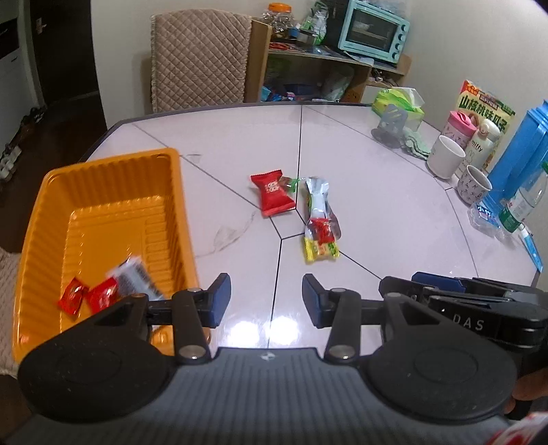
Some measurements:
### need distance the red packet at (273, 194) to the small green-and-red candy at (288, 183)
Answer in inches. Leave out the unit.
1.8

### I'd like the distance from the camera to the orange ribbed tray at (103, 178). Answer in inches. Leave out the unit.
12.3

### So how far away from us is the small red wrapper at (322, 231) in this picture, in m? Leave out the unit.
0.334

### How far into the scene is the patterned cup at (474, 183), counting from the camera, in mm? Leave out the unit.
442

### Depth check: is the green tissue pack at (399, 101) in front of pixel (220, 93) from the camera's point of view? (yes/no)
yes

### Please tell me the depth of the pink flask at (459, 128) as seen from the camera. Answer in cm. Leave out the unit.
51.1

